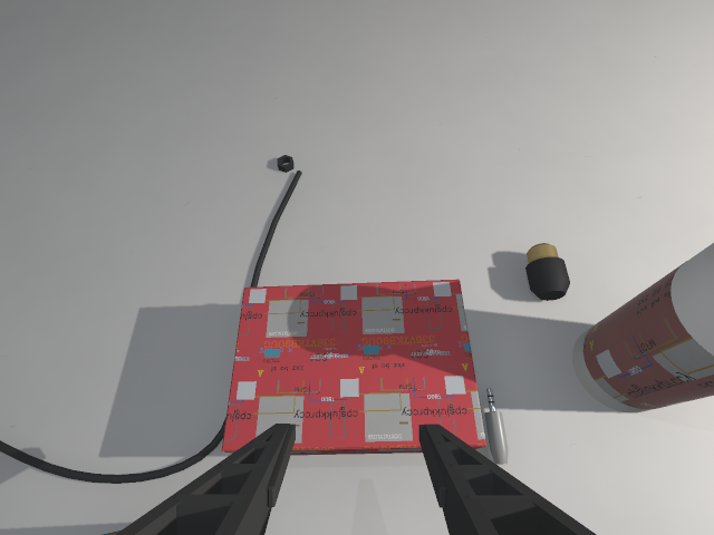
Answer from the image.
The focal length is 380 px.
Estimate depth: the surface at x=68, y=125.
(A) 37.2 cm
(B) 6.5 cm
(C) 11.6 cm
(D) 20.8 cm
A
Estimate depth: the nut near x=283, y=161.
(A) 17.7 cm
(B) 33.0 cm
B
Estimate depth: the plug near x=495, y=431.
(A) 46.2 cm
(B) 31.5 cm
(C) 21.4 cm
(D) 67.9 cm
C
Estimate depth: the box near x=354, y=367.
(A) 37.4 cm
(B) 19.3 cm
B
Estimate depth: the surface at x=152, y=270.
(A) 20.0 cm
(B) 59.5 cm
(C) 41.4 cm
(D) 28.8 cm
D
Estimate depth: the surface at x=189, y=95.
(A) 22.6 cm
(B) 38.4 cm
B
